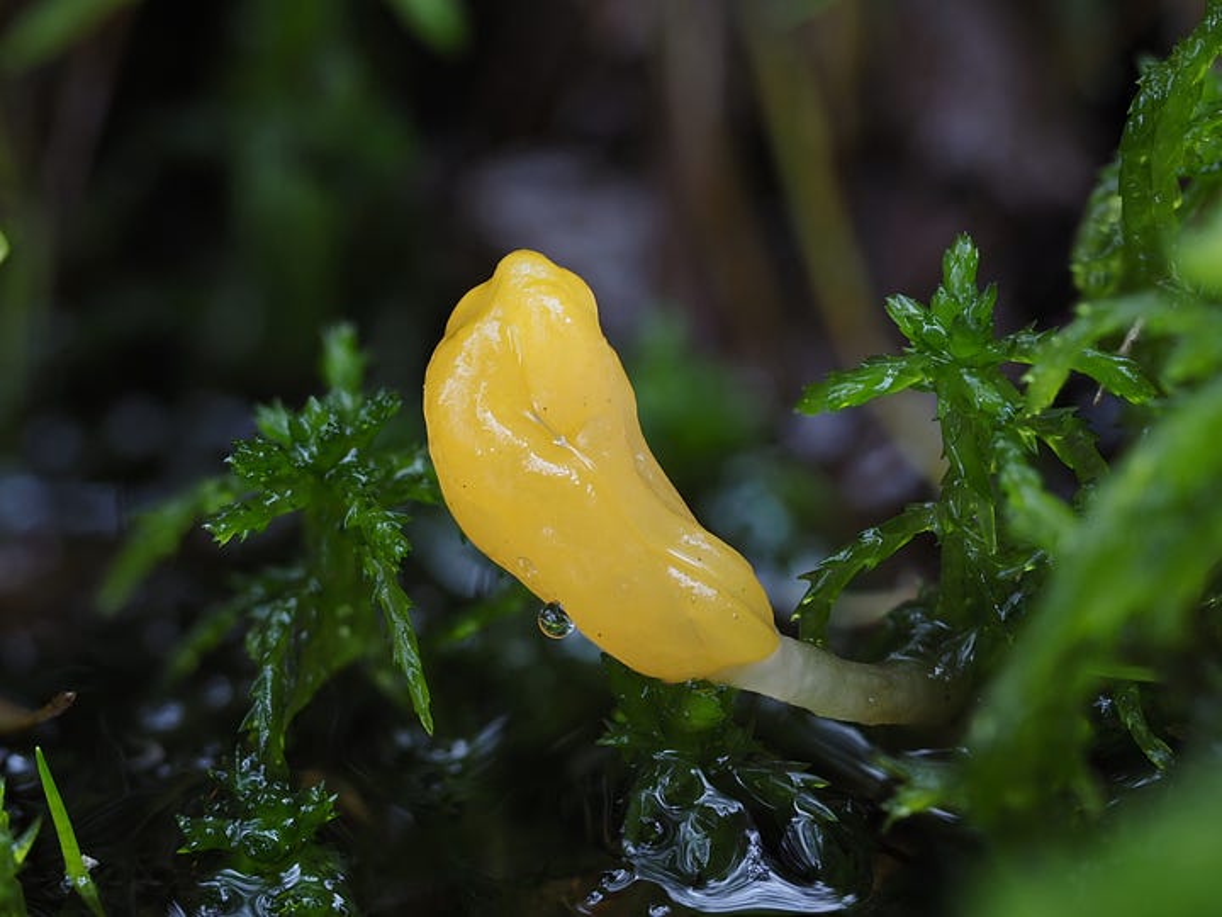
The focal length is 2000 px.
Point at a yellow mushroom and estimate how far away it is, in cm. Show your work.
Location: (608, 506)
Endpoints: (445, 333), (857, 720)
Size in the image = sqrt((857 - 445)**2 + (720 - 333)**2) = 565 px
Actual size ~ 2.6 cm
Distance from the camera = focal length * actual size / size in the image = 2000 * 2.6 / 565 = 9.2 cm
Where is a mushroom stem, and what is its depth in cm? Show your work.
Location: (846, 686)
Endpoints: (713, 675), (958, 703)
Size in the image = sqrt((958 - 713)**2 + (703 - 675)**2) = 247 px
Actual size ~ 1.2 cm
Distance from the camera = focal length * actual size / size in the image = 2000 * 1.2 / 247 = 9.7 cm
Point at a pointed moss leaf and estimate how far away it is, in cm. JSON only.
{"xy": [401, 632], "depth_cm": 9.9}
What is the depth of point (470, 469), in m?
0.092
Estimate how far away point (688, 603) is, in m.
0.093
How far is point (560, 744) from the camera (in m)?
0.110
